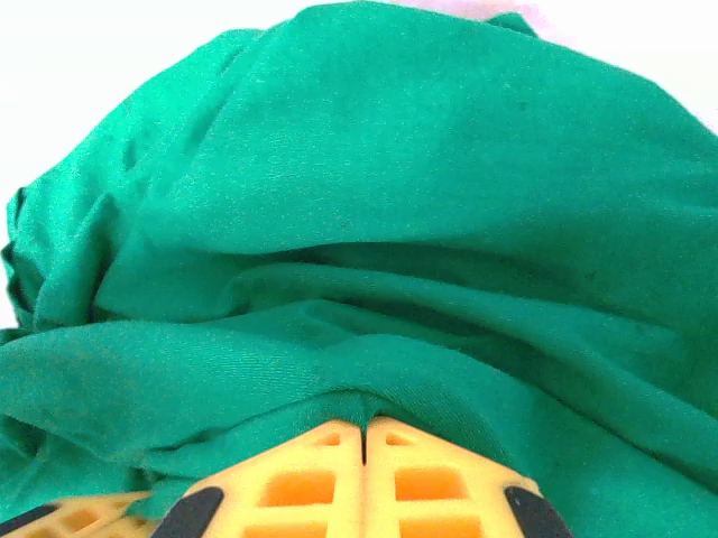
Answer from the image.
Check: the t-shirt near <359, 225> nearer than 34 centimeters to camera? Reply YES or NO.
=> YES.
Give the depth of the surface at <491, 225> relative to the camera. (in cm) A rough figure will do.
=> 13 centimeters.
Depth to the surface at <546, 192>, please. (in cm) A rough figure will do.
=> 13 centimeters.
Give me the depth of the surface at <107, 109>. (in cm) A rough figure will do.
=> 30 centimeters.
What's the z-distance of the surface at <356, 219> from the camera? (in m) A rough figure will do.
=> 0.15 meters.
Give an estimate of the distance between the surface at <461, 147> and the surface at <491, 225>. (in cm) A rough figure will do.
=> 3 centimeters.
